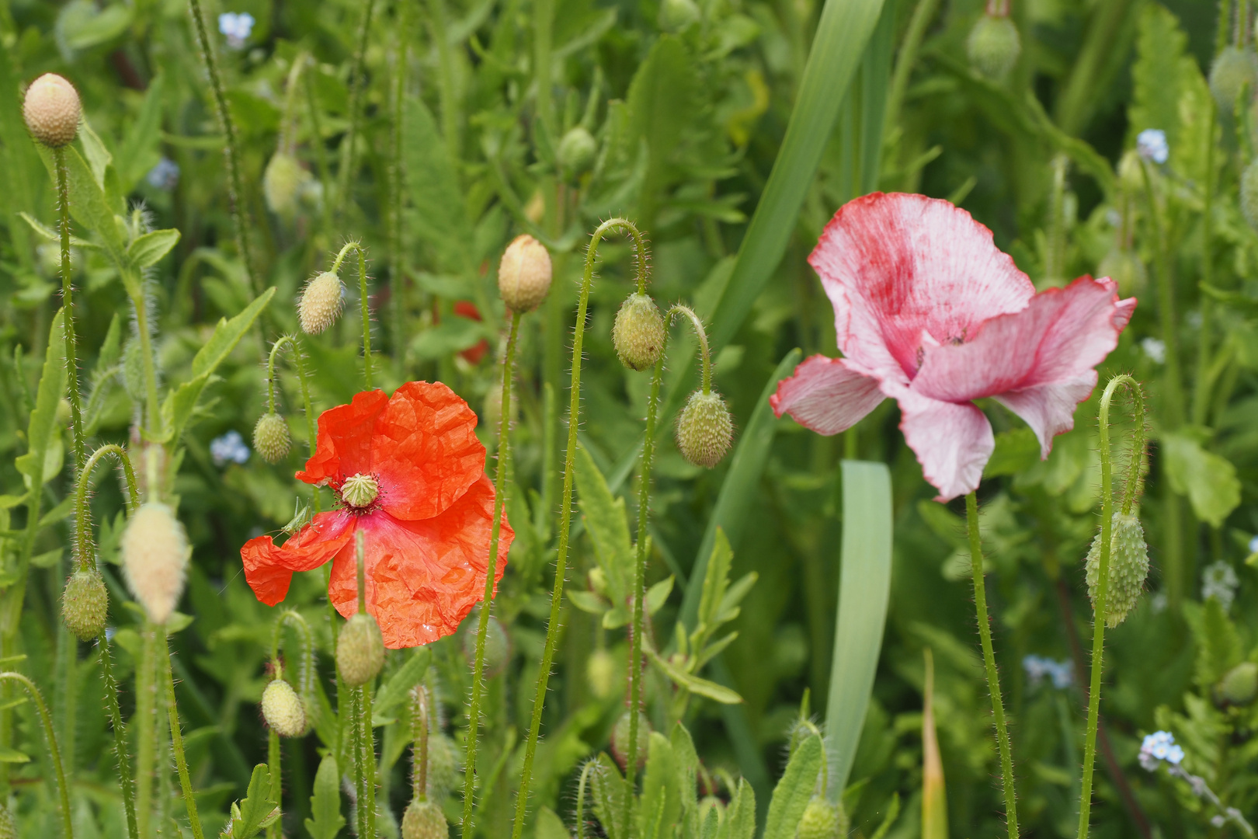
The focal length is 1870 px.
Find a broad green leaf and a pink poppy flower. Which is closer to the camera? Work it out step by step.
Broad green leaf: pixel (858, 611), depth ≈ 39.2 cm
Pink poppy flower: pixel (947, 336), depth ≈ 33.2 cm
Depths: 33.2 < 39.2
Answer: pink poppy flower
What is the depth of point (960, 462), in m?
0.300
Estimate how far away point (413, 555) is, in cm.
36.2
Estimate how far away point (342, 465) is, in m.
0.364
